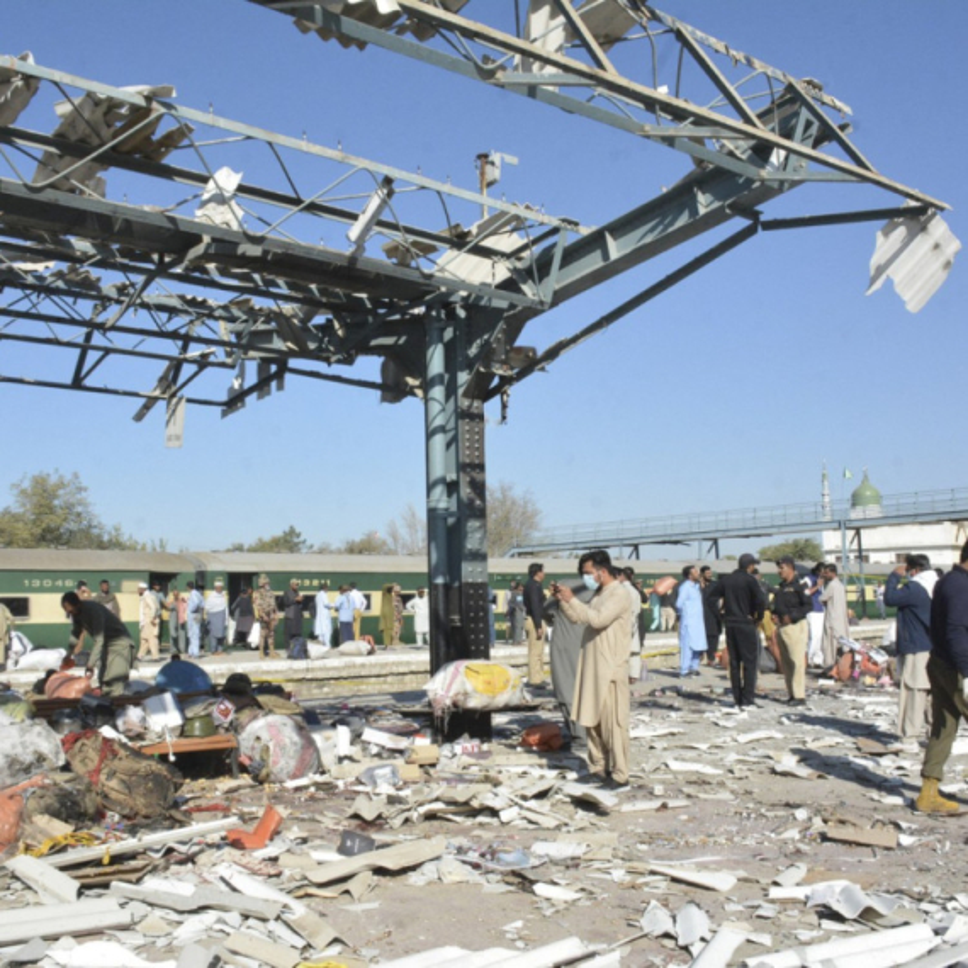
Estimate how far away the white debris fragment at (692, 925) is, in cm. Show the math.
Edge pixels: (692, 903), (692, 947)
Physical size ≈ 21.4 cm
Apparent size = 947 - 903 = 44 px
Focal length ≈ 1050 px
Depth = focal length * physical size / apparent size = 1050 * 21.4 / 44 = 510.7 cm
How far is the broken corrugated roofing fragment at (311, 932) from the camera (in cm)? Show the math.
Edge pixels: (284, 915), (323, 949)
Physical size ≈ 25.4 cm
Apparent size = sqrt((323 - 284)^2 + (949 - 915)^2) = 52 px
Depth = focal length * physical size / apparent size = 1050 * 25.4 / 52 = 512.9 cm
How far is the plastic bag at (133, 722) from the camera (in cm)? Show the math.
Edge pixels: (130, 704), (130, 740)
Physical size ≈ 31.2 cm
Apparent size = 740 - 704 = 36 px
Depth = focal length * physical size / apparent size = 1050 * 31.2 / 36 = 910.0 cm
